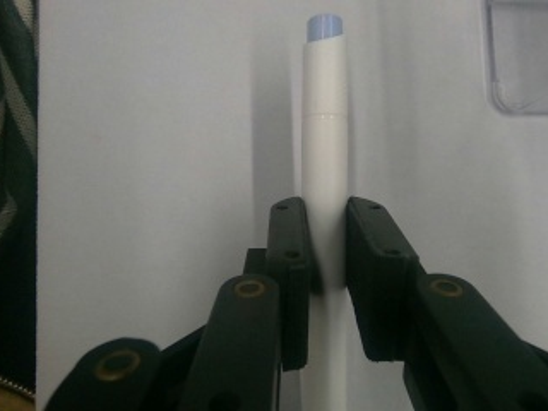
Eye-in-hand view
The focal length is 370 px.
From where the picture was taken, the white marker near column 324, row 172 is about 4 inches away.
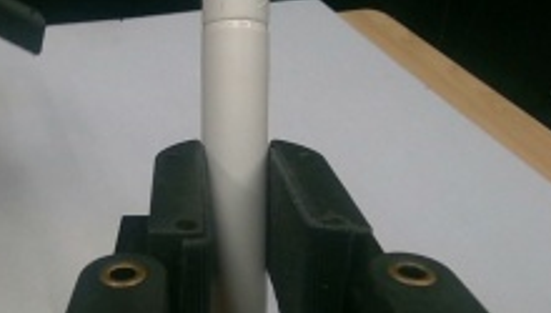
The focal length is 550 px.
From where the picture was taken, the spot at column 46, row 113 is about 16 inches away.
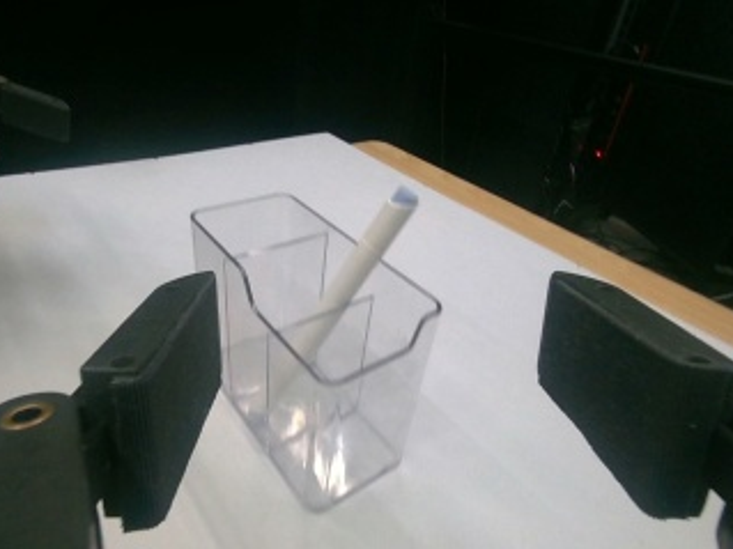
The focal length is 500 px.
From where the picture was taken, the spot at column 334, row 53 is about 42 inches away.
